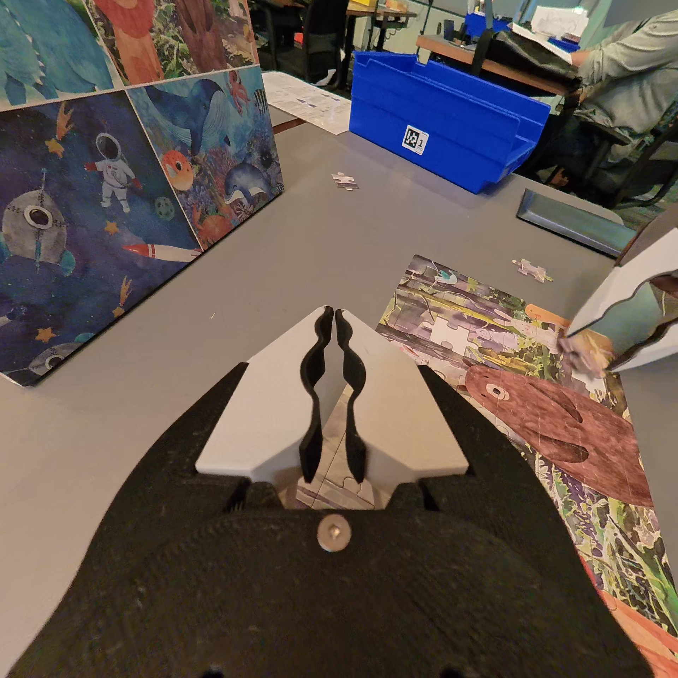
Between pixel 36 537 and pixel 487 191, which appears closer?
pixel 36 537

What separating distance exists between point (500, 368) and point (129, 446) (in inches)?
10.40

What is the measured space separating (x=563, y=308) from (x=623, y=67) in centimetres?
168.2

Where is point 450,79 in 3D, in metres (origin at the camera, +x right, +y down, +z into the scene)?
(0.214, -0.498, 0.545)

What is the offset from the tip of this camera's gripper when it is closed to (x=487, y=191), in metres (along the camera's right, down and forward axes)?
(0.248, -0.230, 0.321)

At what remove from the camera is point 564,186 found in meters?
1.527

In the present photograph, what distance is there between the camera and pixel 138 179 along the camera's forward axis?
0.191m

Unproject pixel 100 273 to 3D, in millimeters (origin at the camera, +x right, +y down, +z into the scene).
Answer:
(-151, -41, 180)

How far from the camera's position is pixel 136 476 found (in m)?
0.063

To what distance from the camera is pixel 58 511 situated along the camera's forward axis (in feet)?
0.433

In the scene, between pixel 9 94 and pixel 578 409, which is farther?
pixel 578 409

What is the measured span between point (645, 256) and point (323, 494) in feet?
0.968

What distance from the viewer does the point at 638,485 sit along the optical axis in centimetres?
19.6

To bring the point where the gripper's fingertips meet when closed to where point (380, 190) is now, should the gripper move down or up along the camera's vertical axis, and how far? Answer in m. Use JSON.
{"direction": "up", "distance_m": 0.195}

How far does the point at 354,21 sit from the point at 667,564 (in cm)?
459.4

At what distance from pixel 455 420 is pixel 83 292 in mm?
217

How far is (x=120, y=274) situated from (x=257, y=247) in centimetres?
11.7

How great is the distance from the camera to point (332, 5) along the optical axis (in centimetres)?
162.2

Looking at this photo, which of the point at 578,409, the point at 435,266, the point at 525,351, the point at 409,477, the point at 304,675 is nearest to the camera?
the point at 304,675

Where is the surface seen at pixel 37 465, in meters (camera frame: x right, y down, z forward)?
(-0.149, 0.062, 0.141)

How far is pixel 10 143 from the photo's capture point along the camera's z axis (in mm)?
135

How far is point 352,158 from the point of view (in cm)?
45.1

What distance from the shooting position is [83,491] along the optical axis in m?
0.138

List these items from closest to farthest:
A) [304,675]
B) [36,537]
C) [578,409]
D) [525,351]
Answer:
[304,675] < [36,537] < [578,409] < [525,351]

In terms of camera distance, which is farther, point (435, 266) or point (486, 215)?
point (486, 215)

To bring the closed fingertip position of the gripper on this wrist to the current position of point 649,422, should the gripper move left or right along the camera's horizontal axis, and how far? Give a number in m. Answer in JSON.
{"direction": "right", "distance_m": 0.255}

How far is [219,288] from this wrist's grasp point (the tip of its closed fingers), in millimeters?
130
